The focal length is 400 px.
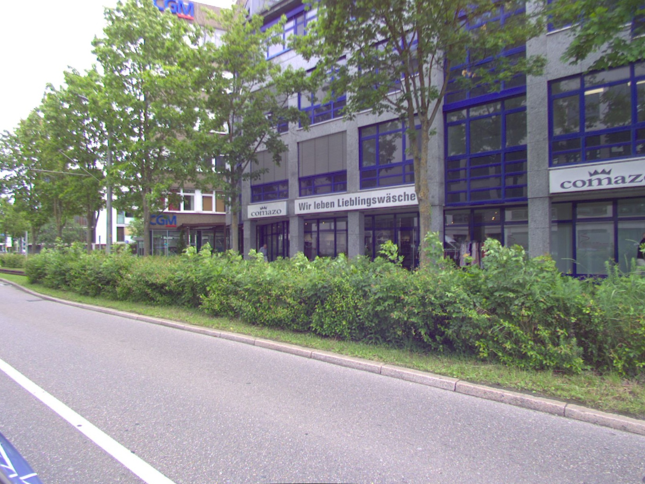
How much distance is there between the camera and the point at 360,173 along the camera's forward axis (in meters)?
18.0

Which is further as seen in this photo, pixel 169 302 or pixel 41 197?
pixel 41 197

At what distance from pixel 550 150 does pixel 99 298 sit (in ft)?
49.0

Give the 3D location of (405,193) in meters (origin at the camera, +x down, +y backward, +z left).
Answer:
(-1.91, -16.26, -3.33)

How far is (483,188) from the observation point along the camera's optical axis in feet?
49.5

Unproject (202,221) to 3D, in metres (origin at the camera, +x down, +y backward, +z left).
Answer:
(-1.62, -32.84, 9.90)

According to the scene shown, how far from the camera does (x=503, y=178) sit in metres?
14.6

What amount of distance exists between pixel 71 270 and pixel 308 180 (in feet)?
35.8

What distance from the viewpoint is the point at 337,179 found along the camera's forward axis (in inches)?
743

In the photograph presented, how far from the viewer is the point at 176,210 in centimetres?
2647

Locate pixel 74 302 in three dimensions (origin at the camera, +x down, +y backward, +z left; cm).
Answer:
(177, -1194, 745)

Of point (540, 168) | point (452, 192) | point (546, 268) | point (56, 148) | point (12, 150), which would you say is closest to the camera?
point (546, 268)

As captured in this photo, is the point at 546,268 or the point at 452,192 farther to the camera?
the point at 452,192

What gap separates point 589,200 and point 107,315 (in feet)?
52.9

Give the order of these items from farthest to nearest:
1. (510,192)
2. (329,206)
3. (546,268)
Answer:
(329,206) > (510,192) > (546,268)

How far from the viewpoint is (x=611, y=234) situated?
1437 centimetres

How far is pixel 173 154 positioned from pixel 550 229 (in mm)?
17375

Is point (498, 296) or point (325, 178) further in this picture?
point (325, 178)

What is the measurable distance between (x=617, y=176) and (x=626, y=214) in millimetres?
3173

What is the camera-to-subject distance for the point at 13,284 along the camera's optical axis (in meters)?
18.7

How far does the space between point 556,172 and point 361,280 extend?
981 cm

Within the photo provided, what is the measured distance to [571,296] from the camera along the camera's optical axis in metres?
4.53

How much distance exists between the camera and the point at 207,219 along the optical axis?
108 ft
